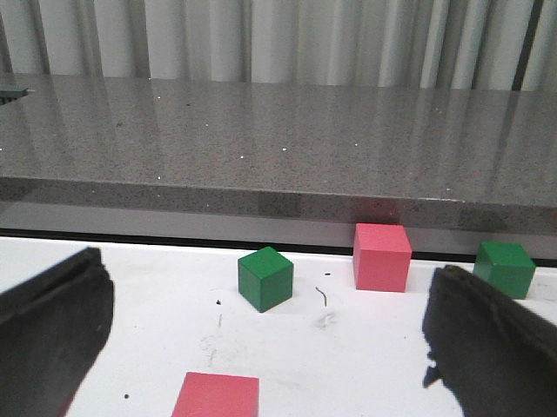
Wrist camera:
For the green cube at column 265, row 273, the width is 7.4 cm.
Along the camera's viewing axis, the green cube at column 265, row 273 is 47.4 cm out.
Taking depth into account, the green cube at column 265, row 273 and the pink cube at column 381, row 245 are 14.3 cm apart.
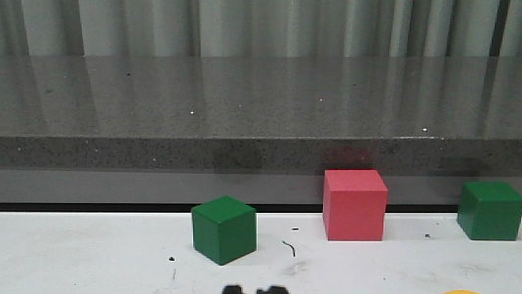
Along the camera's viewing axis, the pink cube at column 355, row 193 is 49.4 cm out.
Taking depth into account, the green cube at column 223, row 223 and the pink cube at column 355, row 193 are 14.1 cm apart.
